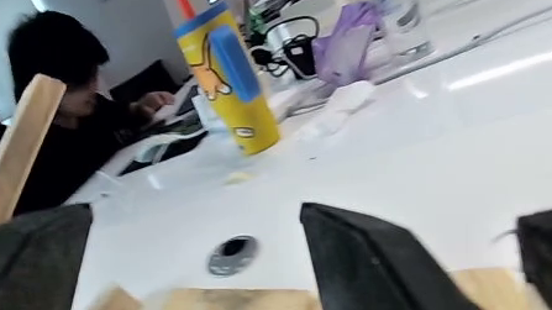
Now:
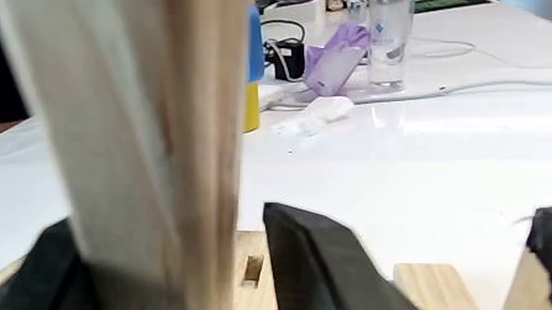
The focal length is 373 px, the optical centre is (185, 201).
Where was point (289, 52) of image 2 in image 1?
[300, 50]
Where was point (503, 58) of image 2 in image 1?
out of view
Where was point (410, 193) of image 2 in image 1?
[443, 175]
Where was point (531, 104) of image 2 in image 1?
out of view
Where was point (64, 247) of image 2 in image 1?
on the gripper
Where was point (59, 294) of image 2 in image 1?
on the gripper
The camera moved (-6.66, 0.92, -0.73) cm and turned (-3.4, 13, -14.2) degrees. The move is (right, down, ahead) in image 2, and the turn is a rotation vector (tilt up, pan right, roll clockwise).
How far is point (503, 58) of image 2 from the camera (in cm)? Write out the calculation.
In image 1: out of view, so can't triangulate
Depth by eye ~ 51.9 cm
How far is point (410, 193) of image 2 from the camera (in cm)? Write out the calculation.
In image 1: (443, 175)
Lens distortion: small
Corrected for the turn = (443, 175) rotated by (3.4, -13, 14.2) degrees = (335, 204)
Disparity in x = 335 - 410 = -75 px
Pixels from centre = 335 - 185 = 150 px
Depth = (focal length * move right - pixels from centre * move ahead) / disparity = (373 * (-6.66) - 150 * (-0.73)) / (-75) = (-2484.18 - (-109.5)) / (-75) = -2374.68 / (-75) = 31.7 cm
